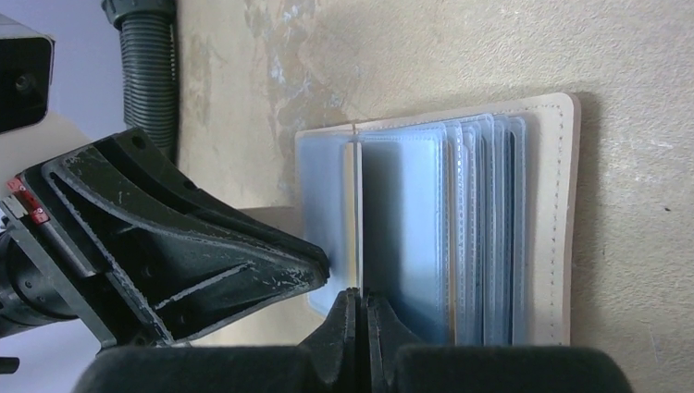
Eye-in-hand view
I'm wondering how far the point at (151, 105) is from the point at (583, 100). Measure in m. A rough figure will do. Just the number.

0.46

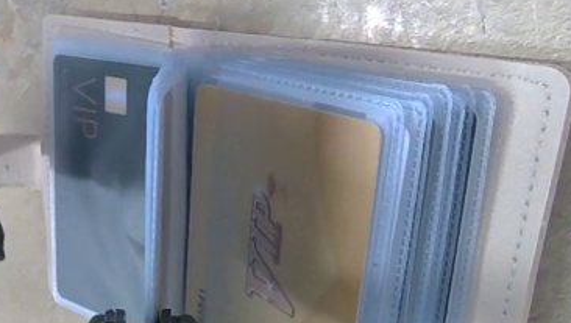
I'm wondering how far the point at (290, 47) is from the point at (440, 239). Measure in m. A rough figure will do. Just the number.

0.06

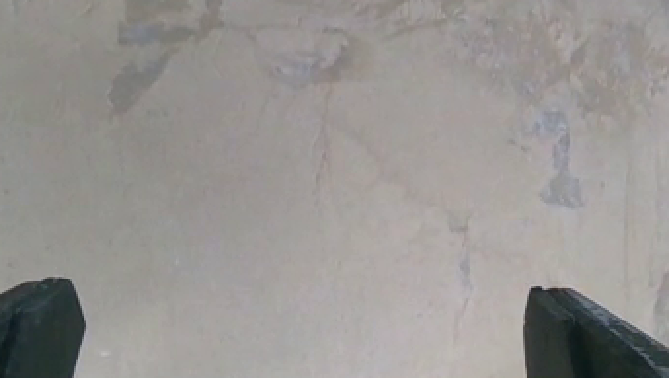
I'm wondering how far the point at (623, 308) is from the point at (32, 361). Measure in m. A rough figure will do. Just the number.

0.42

